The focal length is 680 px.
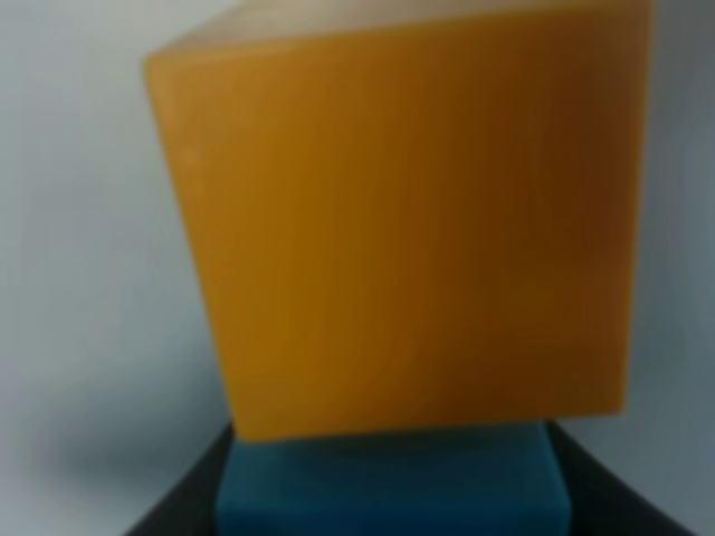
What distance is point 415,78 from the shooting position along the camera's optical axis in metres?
0.066

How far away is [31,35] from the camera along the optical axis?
0.109m

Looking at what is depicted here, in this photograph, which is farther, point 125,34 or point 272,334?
point 125,34

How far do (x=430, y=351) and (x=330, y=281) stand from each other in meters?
0.015

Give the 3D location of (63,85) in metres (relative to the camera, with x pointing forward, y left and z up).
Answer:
(0.113, 0.049, 0.030)

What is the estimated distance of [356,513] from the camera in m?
0.091

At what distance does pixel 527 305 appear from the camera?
0.254 feet

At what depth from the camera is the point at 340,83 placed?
2.59 inches

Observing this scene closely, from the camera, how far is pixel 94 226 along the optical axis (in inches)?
4.91

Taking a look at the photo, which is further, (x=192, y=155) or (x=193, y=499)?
(x=193, y=499)

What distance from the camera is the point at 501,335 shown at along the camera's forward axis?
0.079m

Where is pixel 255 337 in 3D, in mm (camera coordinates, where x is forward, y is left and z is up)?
(80, 12, -8)

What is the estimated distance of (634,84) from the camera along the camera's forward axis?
0.066 m

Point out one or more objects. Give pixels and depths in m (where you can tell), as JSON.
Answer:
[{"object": "orange block", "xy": [402, 222], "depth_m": 0.073}, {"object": "cyan block", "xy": [390, 485]}]

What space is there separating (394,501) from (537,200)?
0.148ft

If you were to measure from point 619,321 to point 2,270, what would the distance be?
0.355 feet

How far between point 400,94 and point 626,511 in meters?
0.072

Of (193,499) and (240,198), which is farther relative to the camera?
(193,499)
